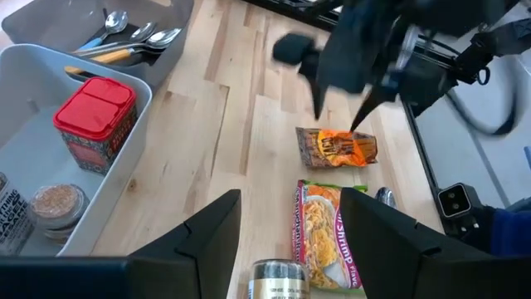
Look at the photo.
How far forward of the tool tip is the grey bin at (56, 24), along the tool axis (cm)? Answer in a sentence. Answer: Ignoring sideways offset, the grey bin at (56, 24) is ahead of the fingertips along the gripper's pointing direction by 30.8 cm.
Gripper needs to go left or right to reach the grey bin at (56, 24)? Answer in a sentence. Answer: To line up with the grey bin at (56, 24), the gripper must shift left.
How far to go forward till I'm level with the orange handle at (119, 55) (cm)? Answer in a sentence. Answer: The fingertips would draw level with the orange handle at (119, 55) after a forward move of 27.9 cm.
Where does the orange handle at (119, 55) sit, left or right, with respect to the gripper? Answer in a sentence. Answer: The lateral correction needed for the orange handle at (119, 55) is to the left.
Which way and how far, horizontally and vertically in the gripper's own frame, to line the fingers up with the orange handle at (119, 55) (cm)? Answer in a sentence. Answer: In the gripper's frame, pointing the fingers straight at the orange handle at (119, 55) calls for a shift of 20.9 cm left and 5.5 cm up.
